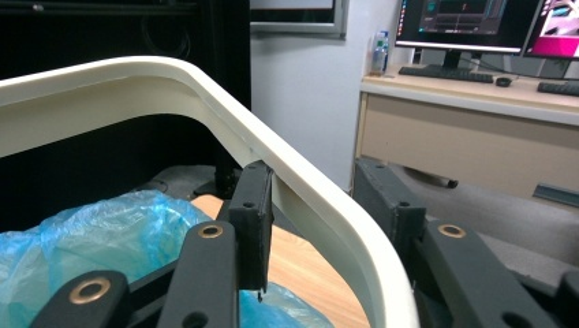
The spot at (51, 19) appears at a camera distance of 108 cm.
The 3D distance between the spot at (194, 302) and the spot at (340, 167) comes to 170 cm.
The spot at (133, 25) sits 132 cm from the camera.
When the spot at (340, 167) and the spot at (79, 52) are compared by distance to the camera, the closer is the spot at (79, 52).
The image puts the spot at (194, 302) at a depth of 5 cm.
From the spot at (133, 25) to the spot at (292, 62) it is 79 cm.
